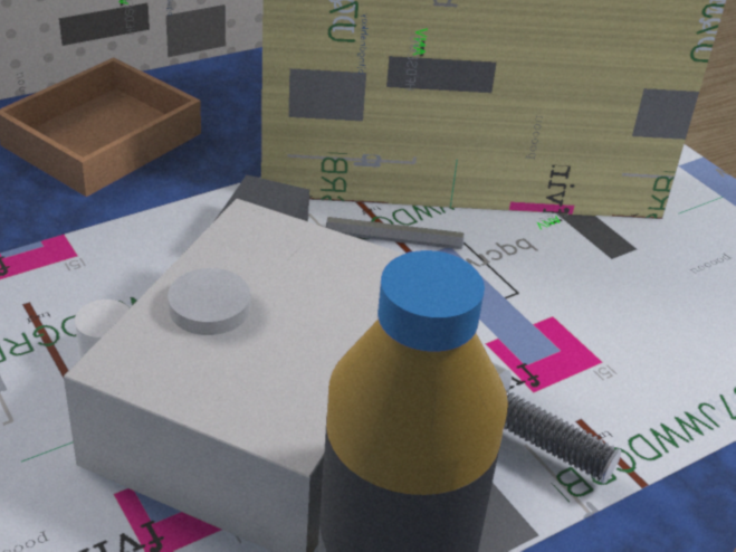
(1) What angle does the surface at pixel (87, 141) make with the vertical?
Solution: 90 deg
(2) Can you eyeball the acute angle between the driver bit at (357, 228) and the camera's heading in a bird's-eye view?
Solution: 87 deg
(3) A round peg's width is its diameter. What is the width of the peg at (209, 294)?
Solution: 1.3 inches
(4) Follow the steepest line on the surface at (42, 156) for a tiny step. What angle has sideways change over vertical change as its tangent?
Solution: 0 deg
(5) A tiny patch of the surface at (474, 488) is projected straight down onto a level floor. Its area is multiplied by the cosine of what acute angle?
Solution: 90 deg
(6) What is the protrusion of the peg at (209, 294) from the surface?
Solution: 0.3 inches
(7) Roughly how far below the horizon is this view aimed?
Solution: 40 deg
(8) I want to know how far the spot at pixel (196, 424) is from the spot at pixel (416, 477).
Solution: 4.1 inches
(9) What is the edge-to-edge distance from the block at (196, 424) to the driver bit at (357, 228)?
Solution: 2.1 inches
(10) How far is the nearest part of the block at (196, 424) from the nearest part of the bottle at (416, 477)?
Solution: 0.2 inches
